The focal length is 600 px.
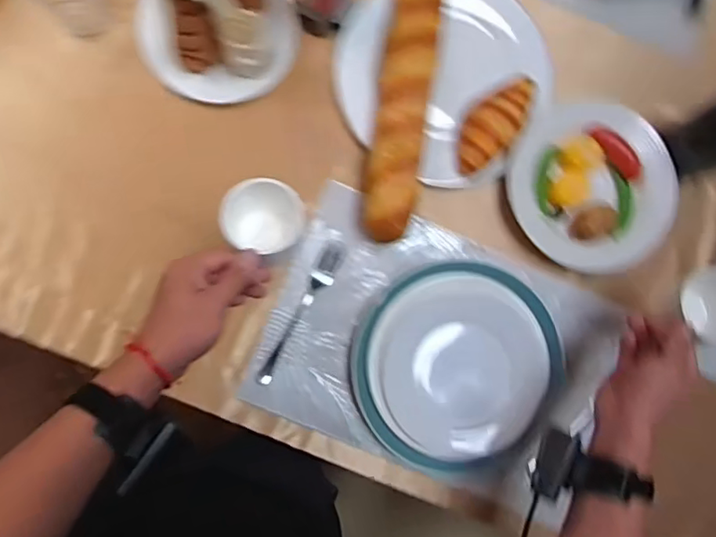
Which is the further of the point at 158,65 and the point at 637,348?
the point at 158,65

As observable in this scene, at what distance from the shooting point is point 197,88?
0.75m

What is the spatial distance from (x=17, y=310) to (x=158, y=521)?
0.33 m

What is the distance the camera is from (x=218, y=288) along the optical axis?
1.702 ft

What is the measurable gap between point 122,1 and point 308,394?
0.55 m

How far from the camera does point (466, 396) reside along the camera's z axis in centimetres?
77.3

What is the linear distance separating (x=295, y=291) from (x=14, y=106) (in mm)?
420

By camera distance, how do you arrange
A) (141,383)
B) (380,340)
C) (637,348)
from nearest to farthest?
(141,383) → (637,348) → (380,340)

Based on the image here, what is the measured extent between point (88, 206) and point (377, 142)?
37.5cm

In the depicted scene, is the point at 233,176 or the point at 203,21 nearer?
the point at 203,21

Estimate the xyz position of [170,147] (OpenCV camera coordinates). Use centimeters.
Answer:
(-23.8, -15.4, 75.7)

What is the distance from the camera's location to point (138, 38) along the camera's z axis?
0.74 metres

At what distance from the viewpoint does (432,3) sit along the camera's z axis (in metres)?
0.76

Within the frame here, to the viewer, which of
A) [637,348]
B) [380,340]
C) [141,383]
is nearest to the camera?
[141,383]

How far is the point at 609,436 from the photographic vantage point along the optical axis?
56.5 centimetres

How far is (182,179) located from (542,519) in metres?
0.56

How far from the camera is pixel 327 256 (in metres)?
0.78

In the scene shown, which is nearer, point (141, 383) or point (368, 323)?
point (141, 383)

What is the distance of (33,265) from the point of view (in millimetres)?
751

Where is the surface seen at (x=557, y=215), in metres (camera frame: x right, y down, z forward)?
(0.268, -0.071, 0.801)

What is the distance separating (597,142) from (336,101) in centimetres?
35.0

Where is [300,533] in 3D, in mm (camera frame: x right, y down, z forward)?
(-63, 292, 656)

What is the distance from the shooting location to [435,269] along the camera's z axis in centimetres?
79.5
